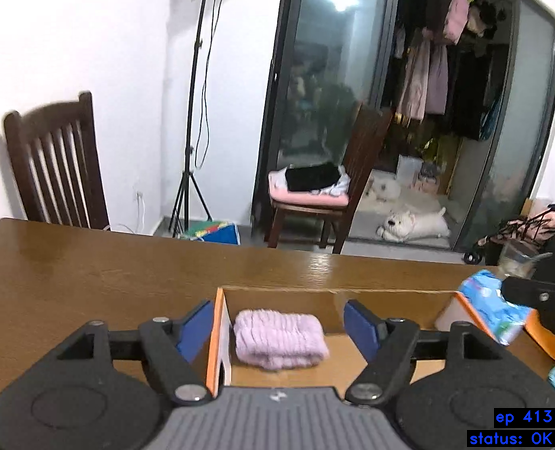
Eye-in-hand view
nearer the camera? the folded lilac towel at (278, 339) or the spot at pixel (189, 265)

the folded lilac towel at (278, 339)

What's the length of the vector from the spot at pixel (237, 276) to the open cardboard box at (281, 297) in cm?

12.6 cm

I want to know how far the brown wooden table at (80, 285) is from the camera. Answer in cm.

36.4 cm

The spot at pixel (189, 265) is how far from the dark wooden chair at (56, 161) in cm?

53.4 cm

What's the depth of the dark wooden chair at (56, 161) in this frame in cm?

62.4 cm

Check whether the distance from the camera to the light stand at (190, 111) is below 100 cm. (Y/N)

N

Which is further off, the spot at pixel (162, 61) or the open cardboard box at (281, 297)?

the spot at pixel (162, 61)

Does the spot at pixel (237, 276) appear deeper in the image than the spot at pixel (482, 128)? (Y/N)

N

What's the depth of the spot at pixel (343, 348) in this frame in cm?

34.1 cm

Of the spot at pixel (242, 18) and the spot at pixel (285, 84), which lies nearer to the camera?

the spot at pixel (242, 18)

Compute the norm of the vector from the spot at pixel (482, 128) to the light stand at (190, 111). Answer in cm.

297.2 cm

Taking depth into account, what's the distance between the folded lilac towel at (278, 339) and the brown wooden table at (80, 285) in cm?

29.8 cm

